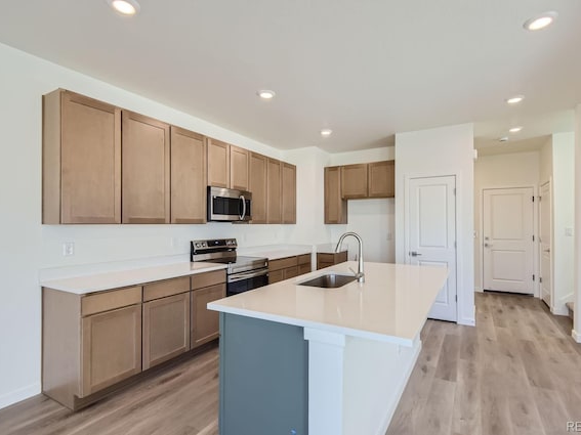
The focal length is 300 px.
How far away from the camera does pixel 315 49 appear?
2222 millimetres

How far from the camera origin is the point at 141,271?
290 centimetres

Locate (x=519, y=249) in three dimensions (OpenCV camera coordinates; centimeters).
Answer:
(419, 58, 535)

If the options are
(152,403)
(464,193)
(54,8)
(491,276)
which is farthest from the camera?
(491,276)

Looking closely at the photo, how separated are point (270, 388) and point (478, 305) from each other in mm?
4486

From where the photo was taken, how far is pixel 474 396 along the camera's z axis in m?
2.25

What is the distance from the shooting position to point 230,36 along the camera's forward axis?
2.08 m

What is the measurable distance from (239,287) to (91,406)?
60.7 inches

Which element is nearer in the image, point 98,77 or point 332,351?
point 332,351

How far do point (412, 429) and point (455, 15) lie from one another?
8.60 ft

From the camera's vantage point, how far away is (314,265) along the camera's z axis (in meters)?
5.00

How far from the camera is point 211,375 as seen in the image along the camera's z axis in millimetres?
2676

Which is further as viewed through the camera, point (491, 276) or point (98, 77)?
point (491, 276)

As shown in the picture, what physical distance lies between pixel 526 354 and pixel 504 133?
298cm

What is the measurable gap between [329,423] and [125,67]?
114 inches

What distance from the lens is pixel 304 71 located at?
2.54 metres

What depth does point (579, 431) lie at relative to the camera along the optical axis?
6.05 feet

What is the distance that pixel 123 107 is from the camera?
2.97m

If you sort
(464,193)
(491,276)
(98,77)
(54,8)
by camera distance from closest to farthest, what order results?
(54,8), (98,77), (464,193), (491,276)

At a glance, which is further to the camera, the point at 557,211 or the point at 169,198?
the point at 557,211

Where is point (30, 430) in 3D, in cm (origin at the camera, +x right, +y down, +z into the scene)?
(-164, 135, 200)

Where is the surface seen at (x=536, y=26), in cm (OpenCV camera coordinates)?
(158, -123, 187)

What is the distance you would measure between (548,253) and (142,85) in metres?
6.09
